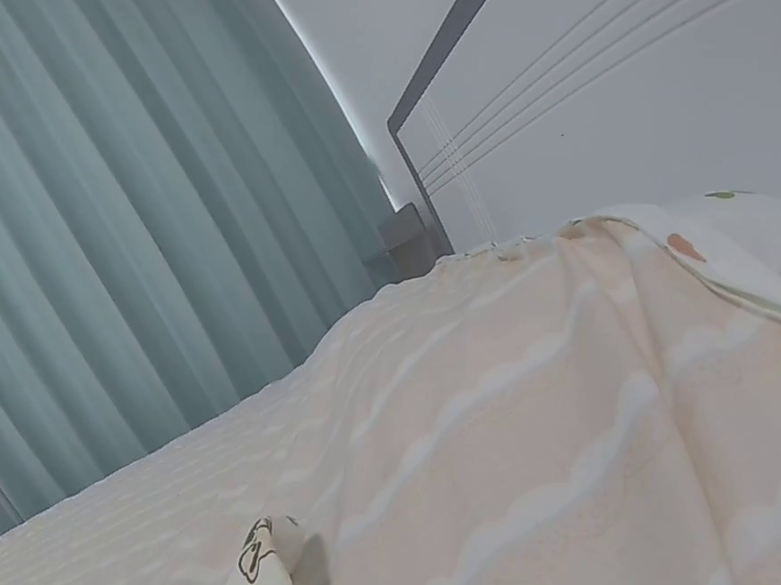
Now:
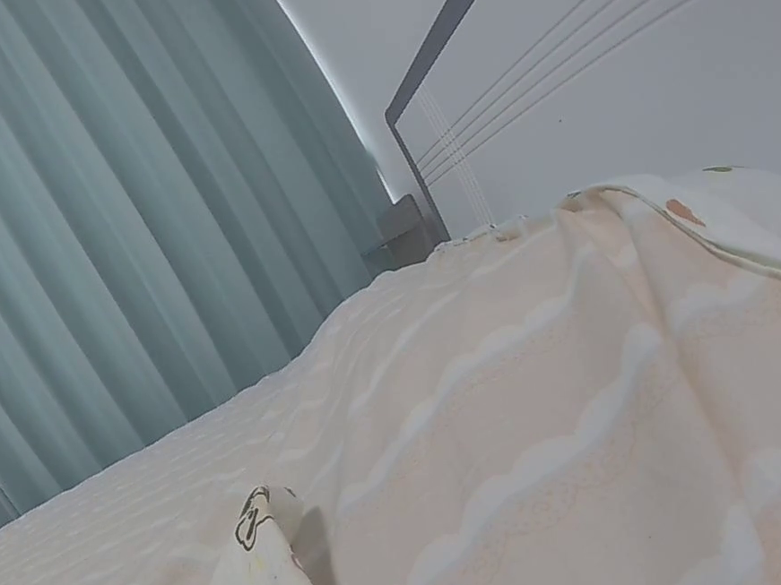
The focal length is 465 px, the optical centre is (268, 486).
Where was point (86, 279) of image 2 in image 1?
[88, 286]
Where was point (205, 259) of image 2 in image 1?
[207, 266]
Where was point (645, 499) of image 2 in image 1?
[632, 555]
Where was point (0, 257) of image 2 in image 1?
[3, 263]
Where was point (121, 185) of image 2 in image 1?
[123, 192]
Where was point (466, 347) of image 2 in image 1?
[466, 383]
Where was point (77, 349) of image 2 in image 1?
[79, 356]
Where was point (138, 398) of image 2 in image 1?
[140, 405]
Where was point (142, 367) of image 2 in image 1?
[144, 374]
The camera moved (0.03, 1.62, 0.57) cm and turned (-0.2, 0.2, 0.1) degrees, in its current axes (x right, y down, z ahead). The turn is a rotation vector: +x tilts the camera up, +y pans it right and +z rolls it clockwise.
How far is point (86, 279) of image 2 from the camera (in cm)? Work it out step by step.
Same point in image 1: (88, 286)
Lens distortion: too large to triangulate
Depth by eye ~ 138.1 cm
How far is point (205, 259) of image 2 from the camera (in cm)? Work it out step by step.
Same point in image 1: (207, 266)
Lens distortion: too large to triangulate
Depth by eye ~ 138.4 cm
